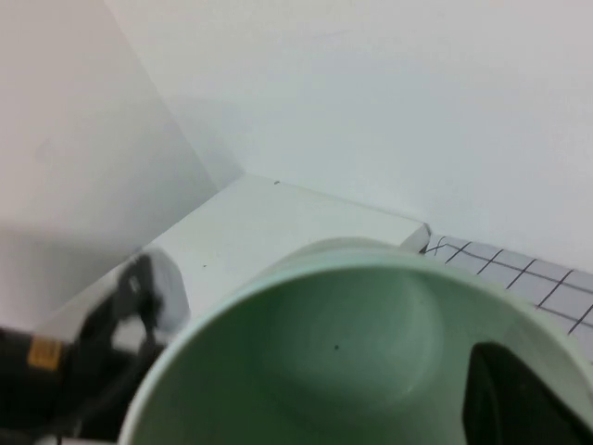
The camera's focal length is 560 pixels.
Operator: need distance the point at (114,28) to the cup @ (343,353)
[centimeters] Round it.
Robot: 109 centimeters.
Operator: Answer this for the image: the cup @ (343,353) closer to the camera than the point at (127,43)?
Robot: Yes.
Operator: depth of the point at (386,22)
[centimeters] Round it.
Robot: 59 centimeters.
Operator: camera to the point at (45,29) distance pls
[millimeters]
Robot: 1046 millimeters.
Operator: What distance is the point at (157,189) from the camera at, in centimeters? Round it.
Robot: 127 centimeters.
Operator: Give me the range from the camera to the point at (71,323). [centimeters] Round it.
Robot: 106 centimeters.
